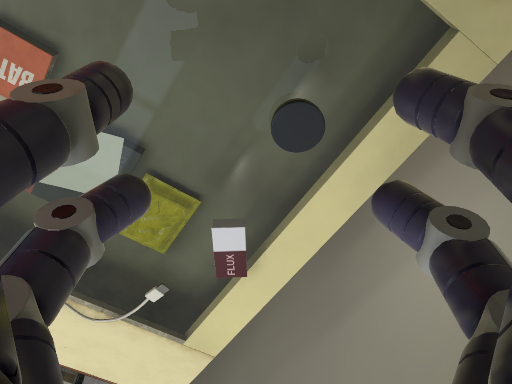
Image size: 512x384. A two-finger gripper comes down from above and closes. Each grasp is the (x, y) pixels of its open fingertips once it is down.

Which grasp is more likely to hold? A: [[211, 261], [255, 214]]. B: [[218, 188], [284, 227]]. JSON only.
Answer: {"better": "A", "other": "slips"}

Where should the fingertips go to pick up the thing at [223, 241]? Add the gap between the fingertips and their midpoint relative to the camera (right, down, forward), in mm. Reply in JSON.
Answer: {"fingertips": [[206, 236], [256, 235]], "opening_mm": 57, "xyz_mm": [-28, 50, 457]}

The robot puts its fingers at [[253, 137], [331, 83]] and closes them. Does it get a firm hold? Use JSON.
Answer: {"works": true}

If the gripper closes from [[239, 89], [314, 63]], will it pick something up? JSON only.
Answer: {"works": false, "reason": "slips"}

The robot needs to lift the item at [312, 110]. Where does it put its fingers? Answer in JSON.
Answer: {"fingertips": [[259, 127], [331, 103]]}

